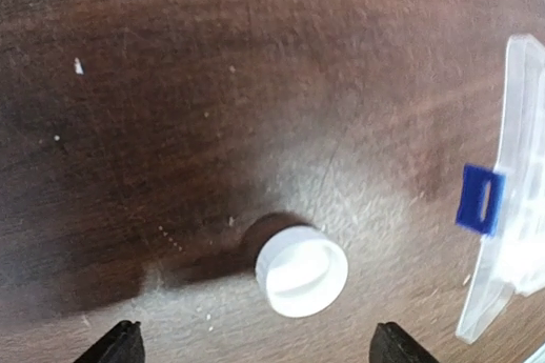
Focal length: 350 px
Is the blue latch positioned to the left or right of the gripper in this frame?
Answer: Right.
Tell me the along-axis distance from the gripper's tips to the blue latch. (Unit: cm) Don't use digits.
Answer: Three centimetres.
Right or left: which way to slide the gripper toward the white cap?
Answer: Right.
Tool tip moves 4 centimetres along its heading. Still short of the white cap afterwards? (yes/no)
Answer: No.
